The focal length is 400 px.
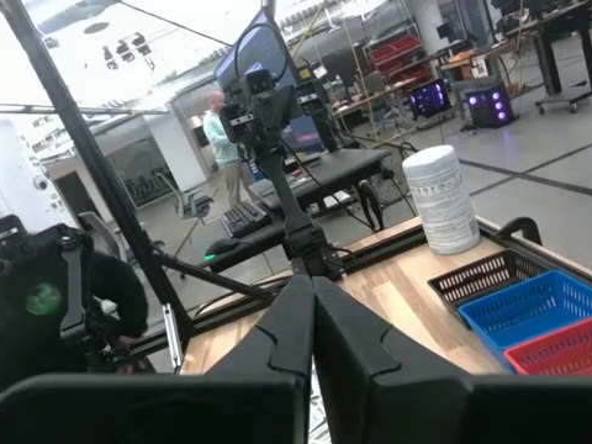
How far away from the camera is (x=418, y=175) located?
2.687 ft

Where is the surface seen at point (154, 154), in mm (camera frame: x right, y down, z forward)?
(-1482, -704, 4099)

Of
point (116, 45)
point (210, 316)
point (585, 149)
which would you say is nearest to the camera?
point (210, 316)

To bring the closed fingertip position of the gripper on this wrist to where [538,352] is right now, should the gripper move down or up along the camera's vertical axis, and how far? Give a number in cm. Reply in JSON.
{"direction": "down", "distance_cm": 13.7}

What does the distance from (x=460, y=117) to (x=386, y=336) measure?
532.6 centimetres

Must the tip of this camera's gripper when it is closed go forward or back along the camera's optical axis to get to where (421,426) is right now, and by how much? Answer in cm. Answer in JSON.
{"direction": "back", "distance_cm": 6.5}

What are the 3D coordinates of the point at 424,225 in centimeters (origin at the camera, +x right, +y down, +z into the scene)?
(27.7, 0.7, 87.8)

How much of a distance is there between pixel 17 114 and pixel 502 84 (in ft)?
15.68

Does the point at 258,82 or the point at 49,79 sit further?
the point at 49,79

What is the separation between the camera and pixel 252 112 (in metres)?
0.65

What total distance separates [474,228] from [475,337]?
0.33 meters

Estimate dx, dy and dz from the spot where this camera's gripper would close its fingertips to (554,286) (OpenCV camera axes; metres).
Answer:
(0.366, 0.074, 0.480)

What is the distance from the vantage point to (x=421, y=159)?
2.716 feet

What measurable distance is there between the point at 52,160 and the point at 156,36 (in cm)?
159.0

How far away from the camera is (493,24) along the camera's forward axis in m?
4.29

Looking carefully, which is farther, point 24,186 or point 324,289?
point 24,186

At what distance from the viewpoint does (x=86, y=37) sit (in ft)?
12.18

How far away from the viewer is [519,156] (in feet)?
11.92

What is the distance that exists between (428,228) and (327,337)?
2.732 ft

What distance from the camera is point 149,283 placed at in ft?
3.00

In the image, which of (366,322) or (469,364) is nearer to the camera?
(366,322)

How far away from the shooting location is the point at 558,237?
7.648ft

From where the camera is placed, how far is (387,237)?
0.97 m

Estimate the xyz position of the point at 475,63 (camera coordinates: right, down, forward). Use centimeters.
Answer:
(192.6, -170.6, 438.5)

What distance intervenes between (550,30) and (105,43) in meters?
4.42

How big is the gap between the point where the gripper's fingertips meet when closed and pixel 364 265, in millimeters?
831

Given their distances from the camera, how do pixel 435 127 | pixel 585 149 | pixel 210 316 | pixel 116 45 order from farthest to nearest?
1. pixel 435 127
2. pixel 116 45
3. pixel 585 149
4. pixel 210 316
